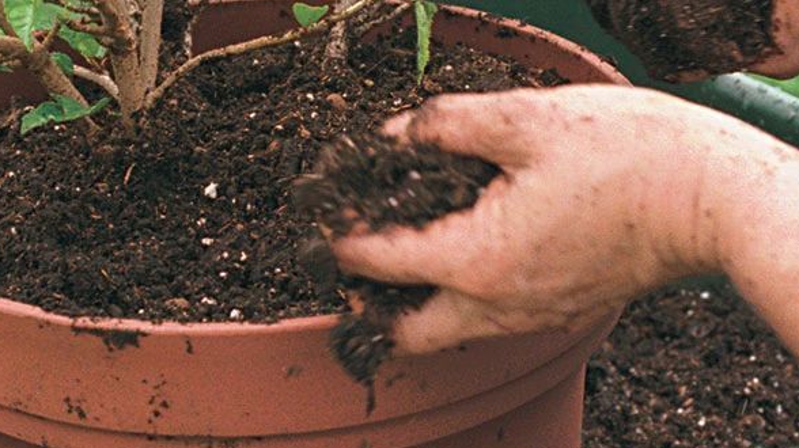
What's the depth of the handful of soil seen at <381, 204> in this frame in centimetres? Answer: 78.4
i need the depth for the pot rim seen at <109, 326>
Give it in centimetres. Answer: 78.7
Find the distance between the spot at <533, 147> and the handful of soil seen at <381, 204>. Give it in centimetres. Answer: 6.1
